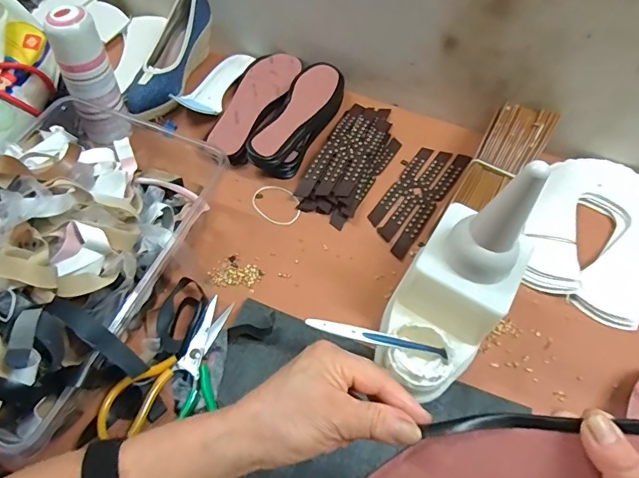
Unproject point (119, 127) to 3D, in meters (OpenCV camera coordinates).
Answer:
(-0.297, -0.165, 0.648)

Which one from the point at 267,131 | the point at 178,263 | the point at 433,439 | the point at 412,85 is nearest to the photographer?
the point at 433,439

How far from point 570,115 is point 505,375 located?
380 mm

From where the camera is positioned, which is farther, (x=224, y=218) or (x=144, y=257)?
(x=224, y=218)

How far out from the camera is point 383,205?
0.661 meters

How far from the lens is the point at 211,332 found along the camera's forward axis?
531 mm

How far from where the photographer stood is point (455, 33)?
0.651 m

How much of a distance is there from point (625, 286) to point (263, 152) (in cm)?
49.0

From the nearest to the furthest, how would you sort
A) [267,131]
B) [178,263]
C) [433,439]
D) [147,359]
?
[433,439], [147,359], [178,263], [267,131]

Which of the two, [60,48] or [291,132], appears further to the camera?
[291,132]

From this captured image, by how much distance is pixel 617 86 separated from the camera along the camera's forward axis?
2.075 ft

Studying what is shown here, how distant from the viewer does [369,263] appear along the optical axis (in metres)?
0.616

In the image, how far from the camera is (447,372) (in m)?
0.504

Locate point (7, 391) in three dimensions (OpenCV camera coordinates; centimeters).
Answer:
(-26.5, 12.9, 37.3)

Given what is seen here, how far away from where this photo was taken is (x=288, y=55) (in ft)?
2.530

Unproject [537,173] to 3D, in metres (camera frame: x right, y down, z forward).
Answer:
(0.176, -0.055, 0.392)

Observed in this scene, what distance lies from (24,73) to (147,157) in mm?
219

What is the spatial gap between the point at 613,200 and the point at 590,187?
0.031 meters

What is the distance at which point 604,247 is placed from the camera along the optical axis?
64.5cm

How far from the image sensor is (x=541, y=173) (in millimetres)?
391

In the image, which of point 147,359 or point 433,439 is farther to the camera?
point 147,359

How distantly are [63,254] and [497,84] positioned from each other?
2.040ft

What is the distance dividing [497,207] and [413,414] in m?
0.222
